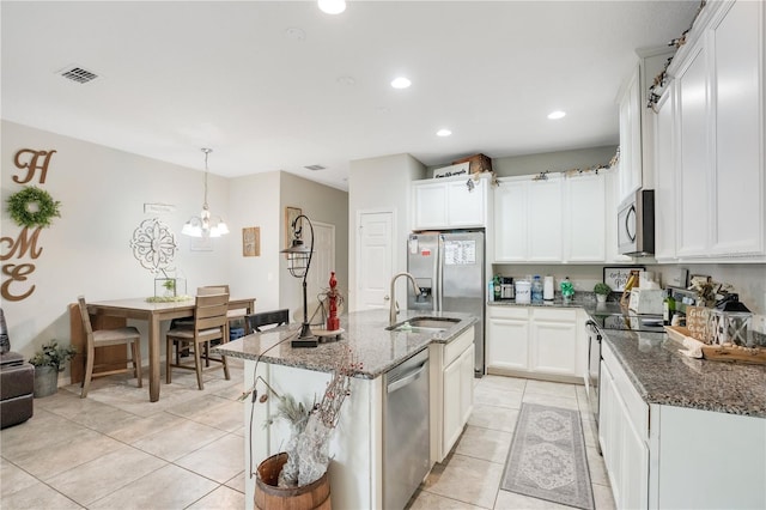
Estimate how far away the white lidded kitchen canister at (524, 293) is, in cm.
437.9
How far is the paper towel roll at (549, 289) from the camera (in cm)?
440.2
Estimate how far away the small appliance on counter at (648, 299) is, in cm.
291.0
